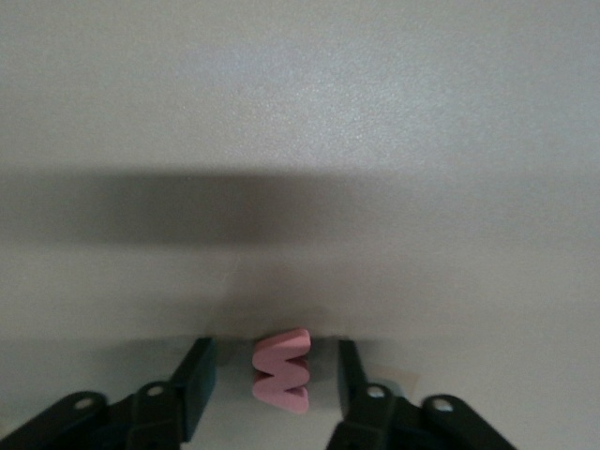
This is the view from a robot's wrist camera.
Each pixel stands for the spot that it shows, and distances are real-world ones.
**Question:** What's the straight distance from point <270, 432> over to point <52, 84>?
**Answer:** Approx. 6.7 in

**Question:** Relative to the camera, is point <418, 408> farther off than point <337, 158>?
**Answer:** No

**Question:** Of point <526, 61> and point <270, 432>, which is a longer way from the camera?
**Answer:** Point <270, 432>

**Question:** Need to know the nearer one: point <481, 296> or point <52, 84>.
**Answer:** Point <52, 84>

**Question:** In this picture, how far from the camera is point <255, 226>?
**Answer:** Approx. 5.9 in

